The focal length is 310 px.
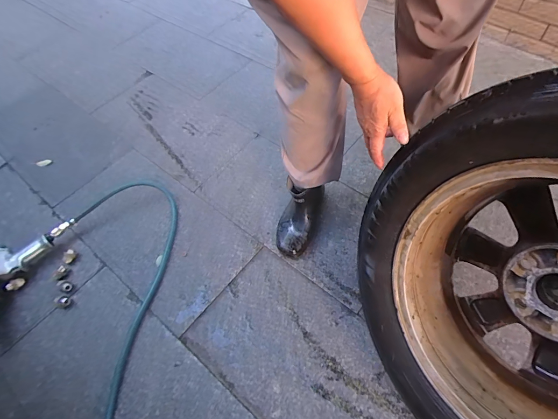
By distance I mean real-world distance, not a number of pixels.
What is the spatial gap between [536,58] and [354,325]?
123.3cm

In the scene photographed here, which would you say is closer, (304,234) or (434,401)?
(434,401)

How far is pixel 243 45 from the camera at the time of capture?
140.2 centimetres

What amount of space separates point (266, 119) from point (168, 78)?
512mm

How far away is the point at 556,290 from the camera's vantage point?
47.6 centimetres

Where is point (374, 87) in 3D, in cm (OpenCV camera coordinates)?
(13.9, -17.7, 44.4)

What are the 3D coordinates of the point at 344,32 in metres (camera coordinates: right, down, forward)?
(0.084, -0.223, 0.389)

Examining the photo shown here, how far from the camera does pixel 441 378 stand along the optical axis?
0.495 m

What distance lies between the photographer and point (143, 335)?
767 millimetres

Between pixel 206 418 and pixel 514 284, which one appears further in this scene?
pixel 206 418

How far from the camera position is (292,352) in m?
0.712

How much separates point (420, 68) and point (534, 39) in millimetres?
941

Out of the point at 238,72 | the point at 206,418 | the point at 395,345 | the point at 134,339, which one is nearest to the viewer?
the point at 395,345

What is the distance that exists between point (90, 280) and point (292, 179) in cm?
58.4

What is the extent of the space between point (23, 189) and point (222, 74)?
2.612 ft

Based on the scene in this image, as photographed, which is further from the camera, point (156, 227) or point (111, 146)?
point (111, 146)

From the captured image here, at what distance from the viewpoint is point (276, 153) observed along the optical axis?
1.053 meters

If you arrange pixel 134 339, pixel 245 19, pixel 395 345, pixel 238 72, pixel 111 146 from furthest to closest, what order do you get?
pixel 245 19 > pixel 238 72 > pixel 111 146 > pixel 134 339 > pixel 395 345

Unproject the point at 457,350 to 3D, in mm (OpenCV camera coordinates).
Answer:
(317, 250, 530)

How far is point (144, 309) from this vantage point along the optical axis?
80.1cm

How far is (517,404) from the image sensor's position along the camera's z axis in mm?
455

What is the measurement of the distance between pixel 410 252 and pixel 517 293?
0.189m

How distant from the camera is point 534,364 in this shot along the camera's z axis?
0.506m
